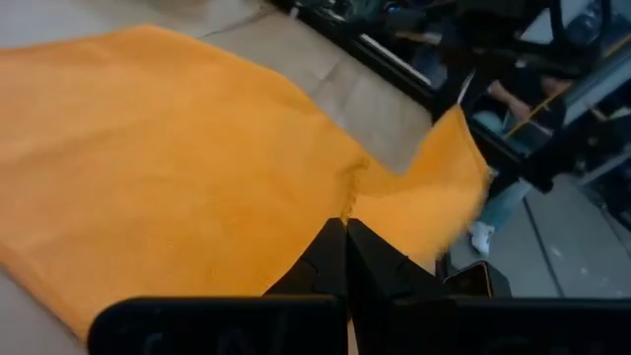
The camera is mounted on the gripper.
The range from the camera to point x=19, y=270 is 14.8 cm.
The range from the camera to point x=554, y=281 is 210.7 cm.
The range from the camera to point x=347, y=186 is 32.2 cm.
